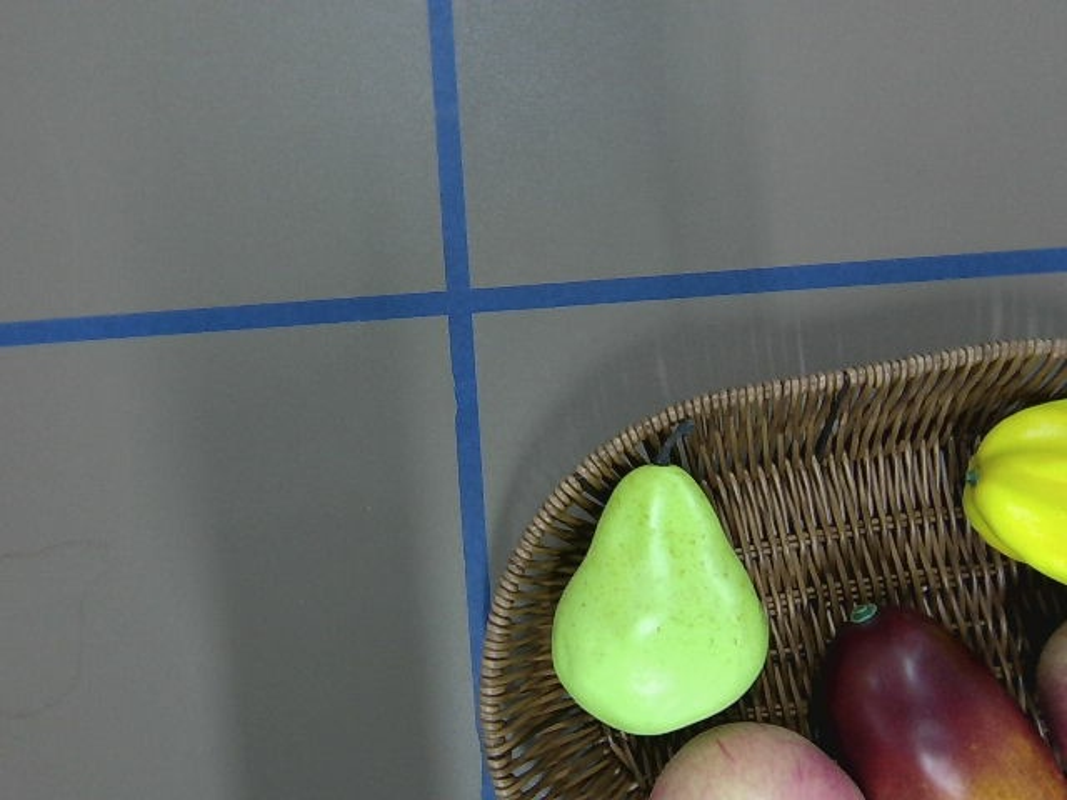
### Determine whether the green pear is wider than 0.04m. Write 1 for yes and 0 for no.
1

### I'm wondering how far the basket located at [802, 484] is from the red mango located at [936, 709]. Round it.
Best guess: 0.09m.

